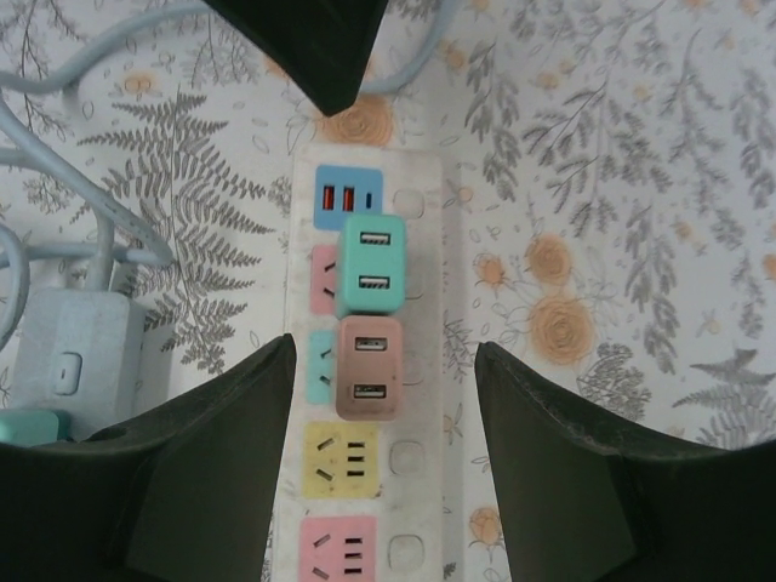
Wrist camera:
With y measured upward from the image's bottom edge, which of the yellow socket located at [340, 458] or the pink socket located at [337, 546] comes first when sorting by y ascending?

the pink socket

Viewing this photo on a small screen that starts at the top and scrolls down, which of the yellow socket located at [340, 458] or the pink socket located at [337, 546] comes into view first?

the yellow socket

